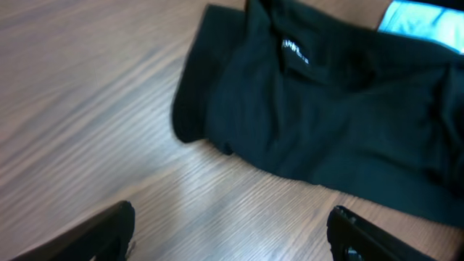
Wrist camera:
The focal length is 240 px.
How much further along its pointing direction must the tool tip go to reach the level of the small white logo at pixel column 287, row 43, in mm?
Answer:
272 millimeters along the approach axis.
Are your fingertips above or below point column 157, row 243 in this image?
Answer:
In the image, the fingertips are above point column 157, row 243.
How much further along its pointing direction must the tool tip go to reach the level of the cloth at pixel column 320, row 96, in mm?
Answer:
254 millimeters along the approach axis.
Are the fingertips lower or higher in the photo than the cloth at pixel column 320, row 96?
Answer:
In the photo, the fingertips appear lower than the cloth at pixel column 320, row 96.
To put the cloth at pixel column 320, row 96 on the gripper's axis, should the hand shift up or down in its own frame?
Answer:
In the gripper frame, pointing straight at the cloth at pixel column 320, row 96 requires the gripper to move down.
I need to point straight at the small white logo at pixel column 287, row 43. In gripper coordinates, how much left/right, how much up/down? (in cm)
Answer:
The sideways and vertical offset from the gripper's axis to the small white logo at pixel column 287, row 43 is 7.5 centimeters to the right and 3.8 centimeters up.
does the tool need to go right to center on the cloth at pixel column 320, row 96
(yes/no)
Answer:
yes
